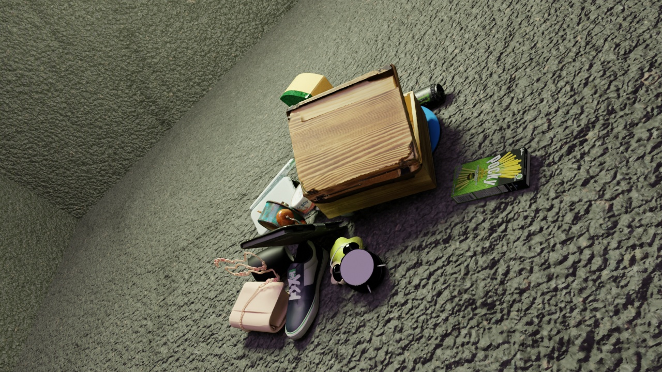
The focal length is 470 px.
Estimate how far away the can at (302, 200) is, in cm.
126.1
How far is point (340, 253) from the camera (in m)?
1.04
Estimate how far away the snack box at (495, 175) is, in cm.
92.9
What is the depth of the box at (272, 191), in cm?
141.8
